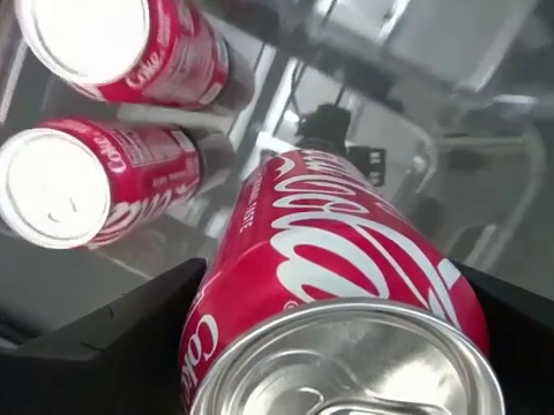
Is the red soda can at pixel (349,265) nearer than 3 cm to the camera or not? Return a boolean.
false
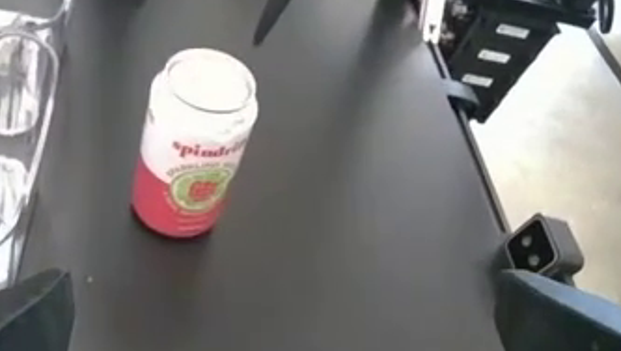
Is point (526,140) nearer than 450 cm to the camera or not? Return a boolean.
true
